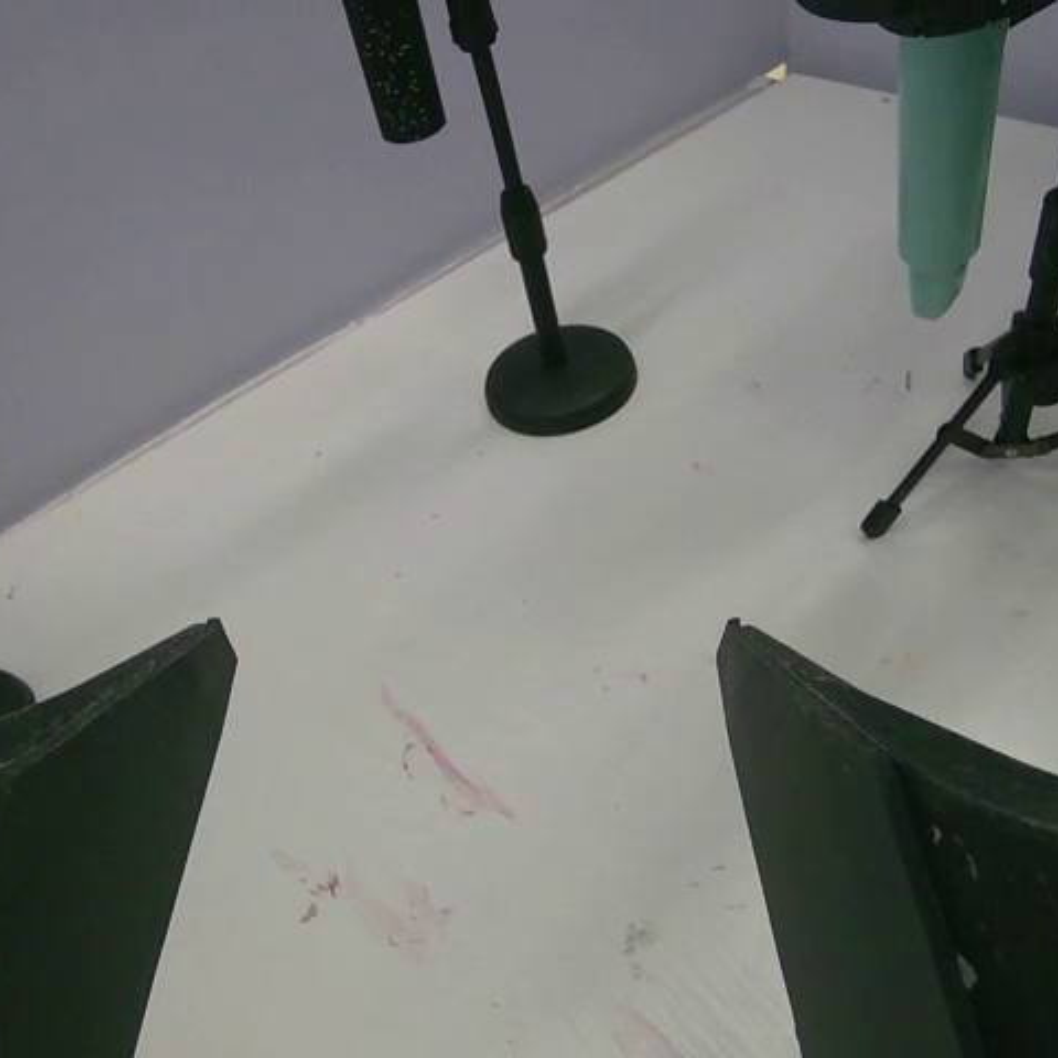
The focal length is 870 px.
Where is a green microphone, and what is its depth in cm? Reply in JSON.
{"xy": [948, 104], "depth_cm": 30.0}
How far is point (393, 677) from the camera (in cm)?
48.9
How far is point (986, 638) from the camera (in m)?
0.42
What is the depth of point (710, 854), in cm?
38.3
